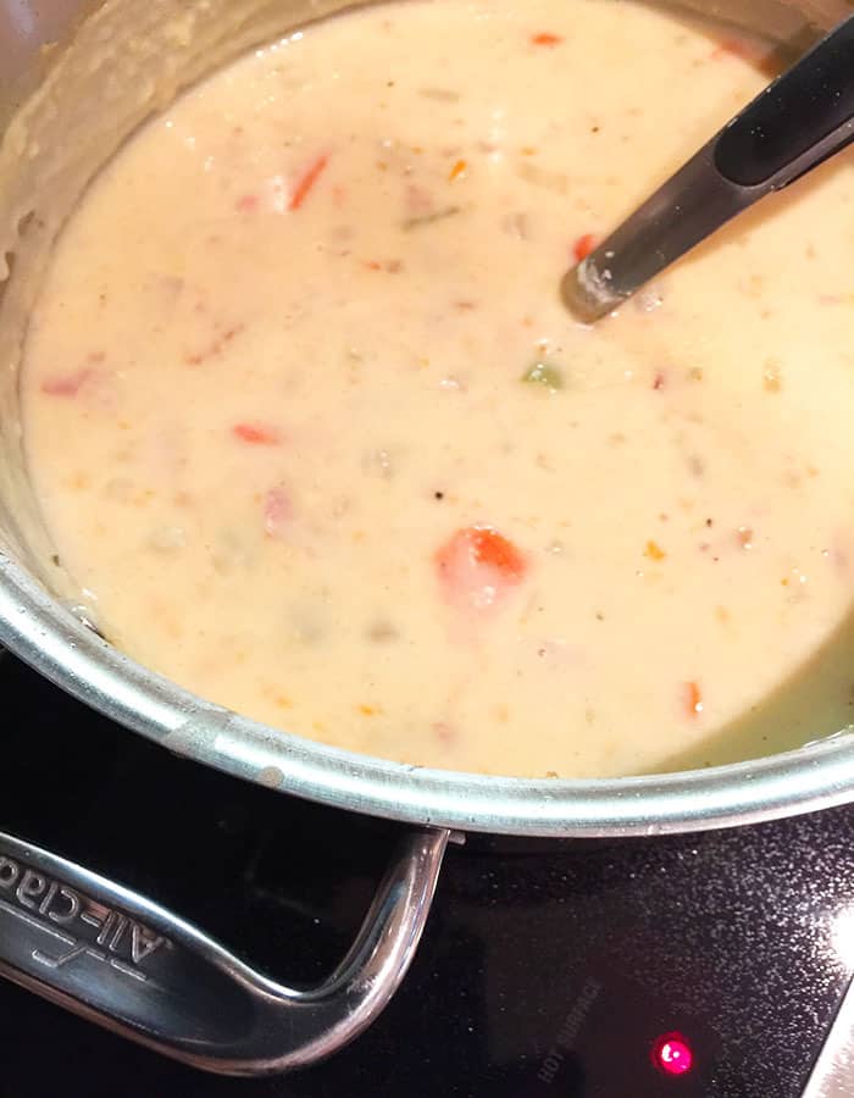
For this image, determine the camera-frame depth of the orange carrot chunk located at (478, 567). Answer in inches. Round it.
around 17 in

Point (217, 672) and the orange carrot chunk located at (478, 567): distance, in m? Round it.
around 0.07 m

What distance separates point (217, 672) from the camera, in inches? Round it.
around 16 in

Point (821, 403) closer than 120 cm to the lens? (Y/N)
Y

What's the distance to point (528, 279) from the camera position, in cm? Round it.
around 48 cm

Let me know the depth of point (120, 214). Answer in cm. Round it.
around 50 cm

